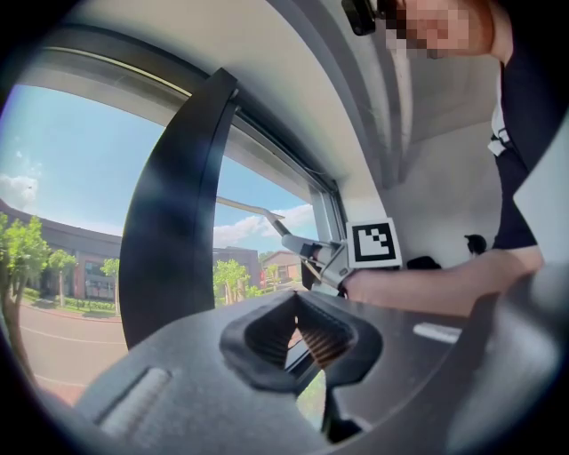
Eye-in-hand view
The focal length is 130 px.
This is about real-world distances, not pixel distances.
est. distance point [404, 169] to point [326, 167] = 109 cm
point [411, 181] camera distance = 128 cm
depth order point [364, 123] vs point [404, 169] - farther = point [404, 169]
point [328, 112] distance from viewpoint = 45 cm
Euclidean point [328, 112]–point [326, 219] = 62 cm
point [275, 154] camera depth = 55 cm
